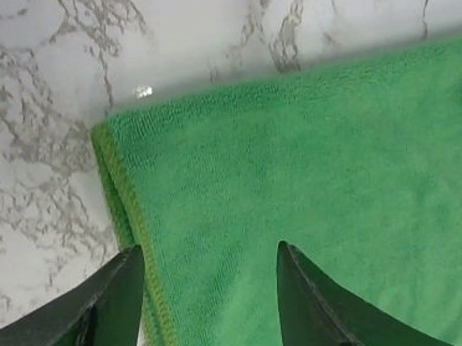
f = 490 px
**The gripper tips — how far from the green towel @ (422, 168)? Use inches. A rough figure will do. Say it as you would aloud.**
Six inches.

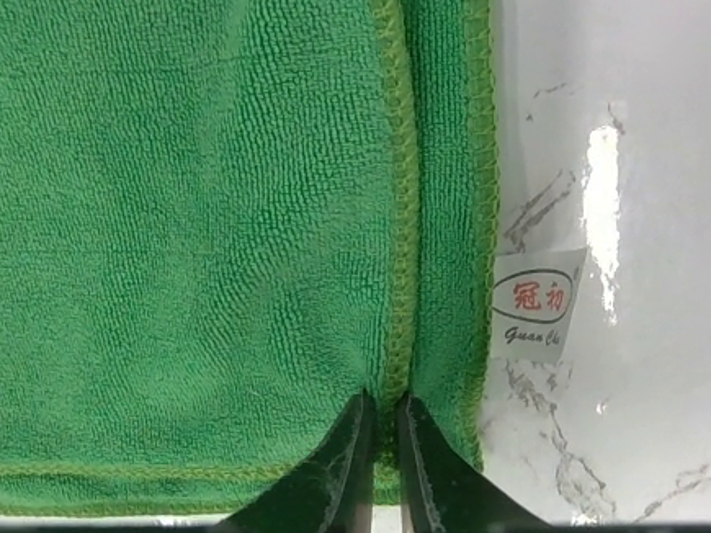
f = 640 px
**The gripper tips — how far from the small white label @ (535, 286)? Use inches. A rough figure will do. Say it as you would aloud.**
Two inches.

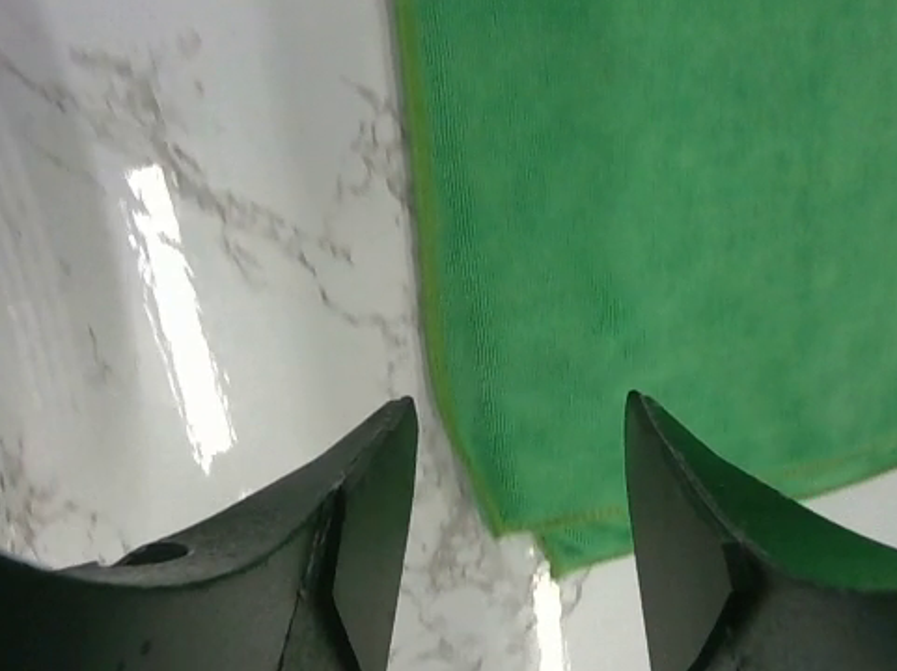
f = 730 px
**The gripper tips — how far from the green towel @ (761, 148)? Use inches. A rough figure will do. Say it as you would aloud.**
Six inches.

